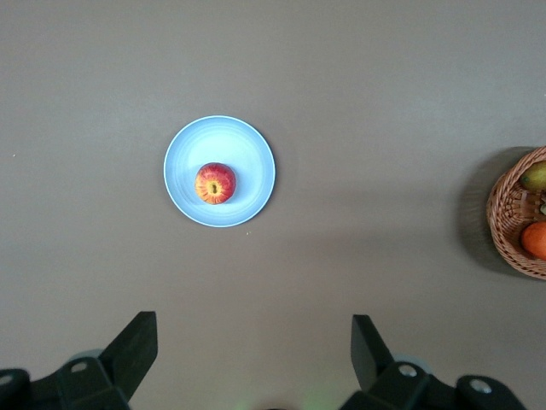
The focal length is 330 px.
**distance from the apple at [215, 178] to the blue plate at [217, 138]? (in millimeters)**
89 mm

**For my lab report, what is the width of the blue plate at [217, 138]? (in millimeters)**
199 mm

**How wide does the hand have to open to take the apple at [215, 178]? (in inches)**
2.6 in

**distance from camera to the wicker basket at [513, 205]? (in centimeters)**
61.4 cm

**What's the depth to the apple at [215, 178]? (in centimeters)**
55.3 cm

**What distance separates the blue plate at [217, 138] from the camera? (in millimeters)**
597 mm

